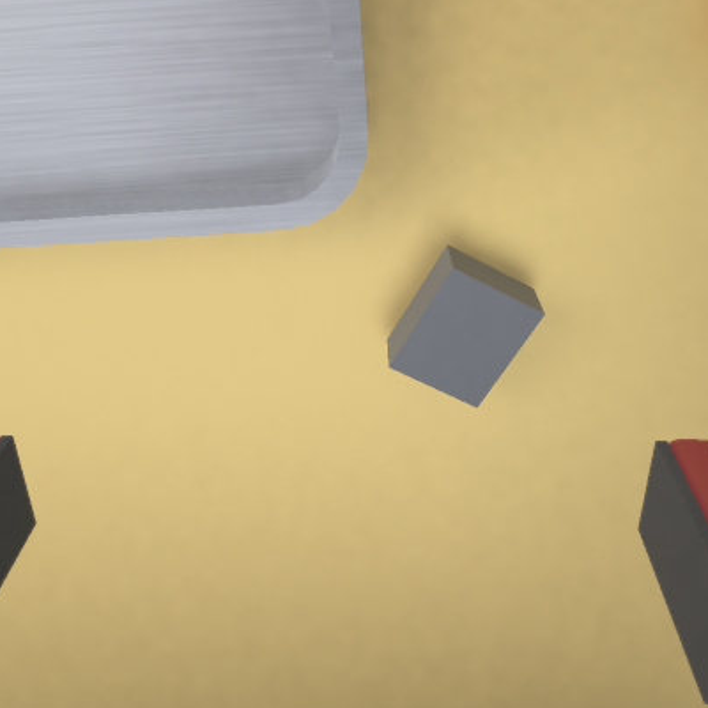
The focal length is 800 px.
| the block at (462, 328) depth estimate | 25 cm |
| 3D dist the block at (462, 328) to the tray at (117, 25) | 14 cm |
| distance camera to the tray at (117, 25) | 22 cm |
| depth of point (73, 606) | 34 cm |
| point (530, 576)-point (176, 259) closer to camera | Point (176, 259) |
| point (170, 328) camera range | 27 cm |
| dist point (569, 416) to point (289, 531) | 12 cm |
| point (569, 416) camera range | 29 cm |
